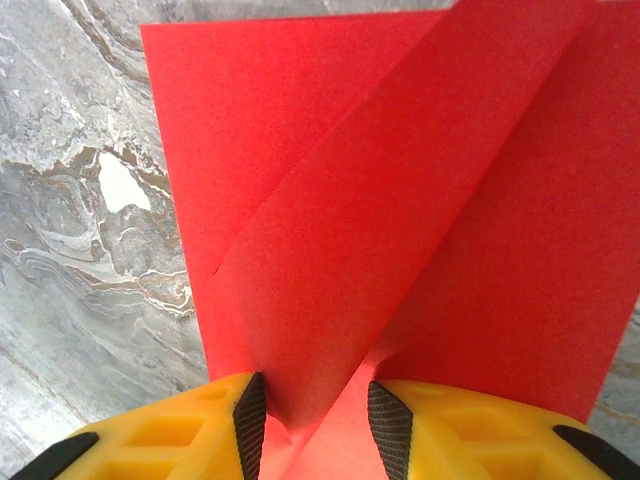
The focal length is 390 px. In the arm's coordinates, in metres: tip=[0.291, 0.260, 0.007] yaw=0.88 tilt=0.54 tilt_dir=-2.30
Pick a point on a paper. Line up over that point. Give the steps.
Paper: at (420, 179)
Going straight down, the gripper lands at: (325, 388)
Error right in the picture ≈ 0.018 m
Error up in the picture ≈ 0.052 m
Picture right, in the arm's axes = (cos(yaw), sin(yaw)) = (cos(0.88), sin(0.88)) = (0.637, 0.771)
Picture up, in the arm's axes = (-sin(yaw), cos(yaw)) = (-0.771, 0.637)
Move = error right × picture right + error up × picture up = 0.018 × (0.637, 0.771) + 0.052 × (-0.771, 0.637) = (-0.029, 0.047) m
Target = tip + move = (0.291, 0.260) + (-0.029, 0.047) = (0.262, 0.307) m
Length of the move = √((-0.029)² + 0.047²) = 0.055 m
Lined up before the move (within 0.02 m)? 0.055 ≥ 0.02, so no
